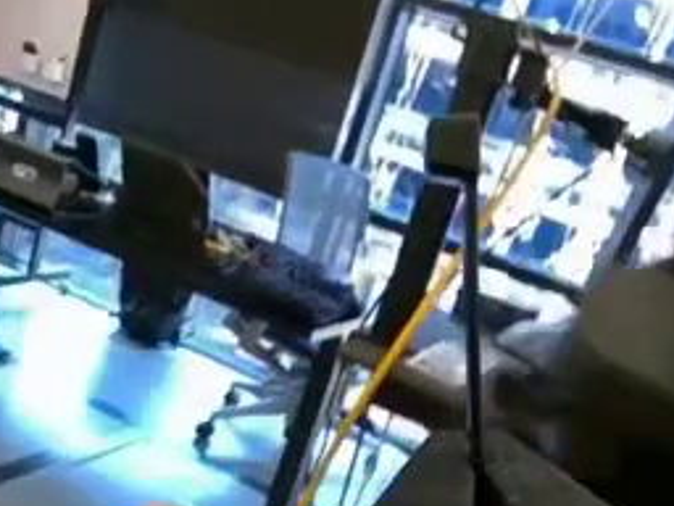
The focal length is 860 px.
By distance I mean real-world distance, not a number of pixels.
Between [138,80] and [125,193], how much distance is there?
123.8 centimetres

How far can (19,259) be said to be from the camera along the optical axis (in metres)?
4.45

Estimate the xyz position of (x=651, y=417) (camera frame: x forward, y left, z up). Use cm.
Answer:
(21.5, -8.2, -4.3)

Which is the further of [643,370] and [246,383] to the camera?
[246,383]

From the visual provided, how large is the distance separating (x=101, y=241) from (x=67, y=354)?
152.4 centimetres

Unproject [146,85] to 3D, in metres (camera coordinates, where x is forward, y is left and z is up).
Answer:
(3.672, 0.795, 0.692)

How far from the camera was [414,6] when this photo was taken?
11.553ft

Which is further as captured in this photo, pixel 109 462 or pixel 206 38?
pixel 206 38

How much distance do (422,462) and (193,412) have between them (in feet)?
11.41

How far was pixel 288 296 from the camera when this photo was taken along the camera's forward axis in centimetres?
208.1

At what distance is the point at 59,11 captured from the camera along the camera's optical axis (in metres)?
3.63

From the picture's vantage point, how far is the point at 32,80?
3678 mm

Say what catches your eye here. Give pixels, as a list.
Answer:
- thin dark strip [472, 354]

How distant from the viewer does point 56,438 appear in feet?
9.52

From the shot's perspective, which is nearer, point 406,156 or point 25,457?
point 25,457

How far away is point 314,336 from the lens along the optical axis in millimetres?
2006

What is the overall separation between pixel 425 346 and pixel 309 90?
8.495ft

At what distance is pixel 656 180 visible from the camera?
1021mm
